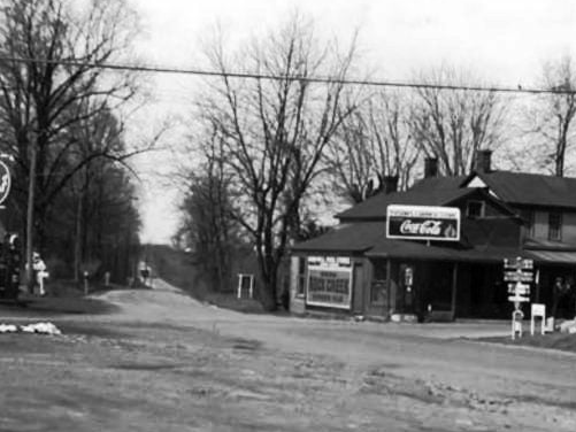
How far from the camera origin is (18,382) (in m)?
14.4

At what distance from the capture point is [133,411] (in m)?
12.3

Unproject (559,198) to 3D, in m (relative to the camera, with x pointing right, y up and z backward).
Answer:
(16.12, 1.06, -66.60)

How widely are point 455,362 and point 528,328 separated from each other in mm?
20056

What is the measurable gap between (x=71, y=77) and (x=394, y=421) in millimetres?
50685

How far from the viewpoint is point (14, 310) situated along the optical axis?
37021mm

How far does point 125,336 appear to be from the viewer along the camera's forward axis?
88.9ft

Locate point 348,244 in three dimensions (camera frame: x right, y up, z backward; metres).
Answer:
(2.93, -1.36, -54.17)

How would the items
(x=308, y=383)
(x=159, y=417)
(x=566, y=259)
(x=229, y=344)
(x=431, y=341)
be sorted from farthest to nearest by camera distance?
(x=566, y=259), (x=431, y=341), (x=229, y=344), (x=308, y=383), (x=159, y=417)

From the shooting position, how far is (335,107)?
63576 mm

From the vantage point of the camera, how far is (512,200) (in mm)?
63921

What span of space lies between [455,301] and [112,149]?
25.0 meters

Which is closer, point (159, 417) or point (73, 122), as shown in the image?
point (159, 417)

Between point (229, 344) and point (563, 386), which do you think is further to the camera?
point (229, 344)

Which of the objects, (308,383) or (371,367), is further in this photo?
(371,367)

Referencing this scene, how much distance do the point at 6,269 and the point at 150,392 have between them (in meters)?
29.2

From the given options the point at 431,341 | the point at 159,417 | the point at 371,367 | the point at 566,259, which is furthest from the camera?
the point at 566,259

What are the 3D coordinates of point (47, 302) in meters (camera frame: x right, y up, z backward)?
(-9.52, -3.44, -44.88)

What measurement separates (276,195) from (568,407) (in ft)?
156

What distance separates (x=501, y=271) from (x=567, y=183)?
18.6 meters

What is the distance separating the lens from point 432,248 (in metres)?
51.2

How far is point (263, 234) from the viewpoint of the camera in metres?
68.1

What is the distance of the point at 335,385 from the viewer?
17.1 meters
